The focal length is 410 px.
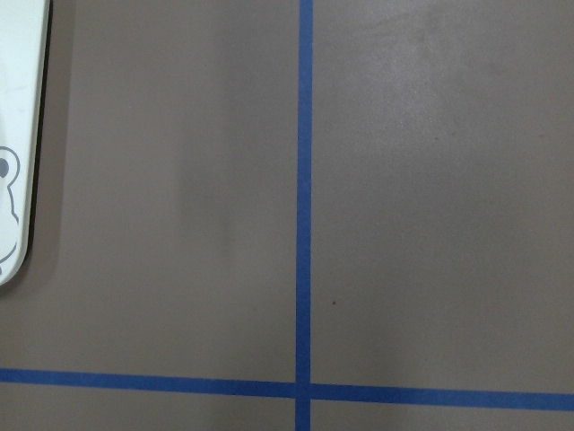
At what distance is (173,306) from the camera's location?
0.969ft

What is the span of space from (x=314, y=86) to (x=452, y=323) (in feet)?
0.61

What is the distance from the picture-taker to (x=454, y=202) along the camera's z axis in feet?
0.90

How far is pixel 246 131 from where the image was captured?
30.3cm

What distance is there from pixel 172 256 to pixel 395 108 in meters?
0.19

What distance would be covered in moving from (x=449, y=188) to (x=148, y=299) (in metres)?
0.22

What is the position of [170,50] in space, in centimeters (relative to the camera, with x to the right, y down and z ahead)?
(-9.1, -12.7, 32.1)

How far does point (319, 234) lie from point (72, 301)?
190 millimetres

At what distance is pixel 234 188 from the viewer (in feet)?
0.98

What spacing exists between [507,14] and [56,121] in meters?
0.34

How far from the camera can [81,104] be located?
1.076ft

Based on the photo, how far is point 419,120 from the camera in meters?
0.28

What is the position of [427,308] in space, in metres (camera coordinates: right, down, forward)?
(0.090, 0.061, 0.268)

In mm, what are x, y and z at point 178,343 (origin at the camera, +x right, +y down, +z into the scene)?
(-77, 91, 291)

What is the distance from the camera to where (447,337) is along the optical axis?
26.4cm

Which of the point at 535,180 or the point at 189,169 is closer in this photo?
the point at 535,180

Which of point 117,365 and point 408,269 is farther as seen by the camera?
point 117,365

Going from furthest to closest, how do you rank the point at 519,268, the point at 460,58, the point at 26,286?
the point at 26,286 > the point at 460,58 > the point at 519,268

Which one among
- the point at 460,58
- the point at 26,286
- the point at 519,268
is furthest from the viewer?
the point at 26,286

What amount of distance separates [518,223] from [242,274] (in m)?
0.18

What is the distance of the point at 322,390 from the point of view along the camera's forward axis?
0.27m

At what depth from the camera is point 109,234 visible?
310mm
